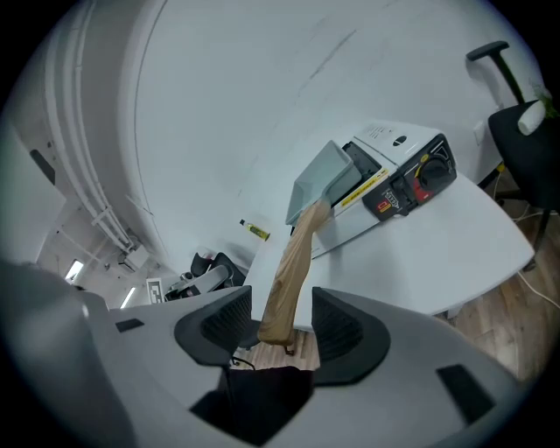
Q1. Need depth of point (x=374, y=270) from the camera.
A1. 169 millimetres.

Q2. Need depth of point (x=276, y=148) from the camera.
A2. 562 millimetres.

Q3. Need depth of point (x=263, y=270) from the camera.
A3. 565 millimetres.

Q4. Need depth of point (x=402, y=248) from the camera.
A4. 146 millimetres.

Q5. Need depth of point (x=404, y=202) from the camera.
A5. 149 millimetres.

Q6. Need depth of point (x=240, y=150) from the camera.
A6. 591 millimetres.

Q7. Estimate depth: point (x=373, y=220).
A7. 187 millimetres.

